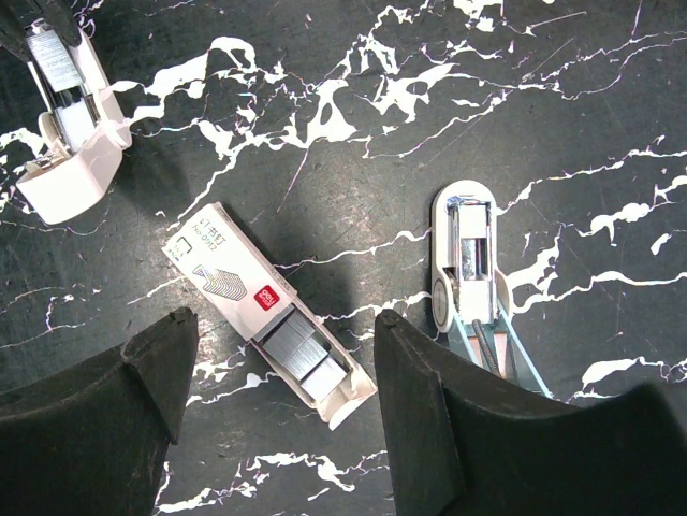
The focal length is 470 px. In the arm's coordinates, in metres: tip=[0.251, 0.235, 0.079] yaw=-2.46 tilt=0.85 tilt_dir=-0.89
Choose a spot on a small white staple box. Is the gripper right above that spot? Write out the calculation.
Small white staple box: pixel (237, 280)
Going straight down, the gripper lands at: (286, 302)
Offset right in the image: about -0.020 m
Offset up in the image: about 0.010 m
Image right, in the arm's axes = (cos(yaw), sin(yaw)) = (cos(-2.46), sin(-2.46)) = (-0.777, -0.630)
Image up, in the arm's axes = (-sin(yaw), cos(yaw)) = (0.630, -0.777)
Move = offset right * image right + offset up * image up = -0.020 * (-0.777, -0.630) + 0.010 * (0.630, -0.777) = (0.022, 0.005) m
Target = tip + move = (0.251, 0.235) + (0.022, 0.005) = (0.273, 0.240) m
Distance to move = sqrt(0.022^2 + 0.005^2) = 0.023 m
Lined up (within 0.02 m)? 0.023 >= 0.02, so no
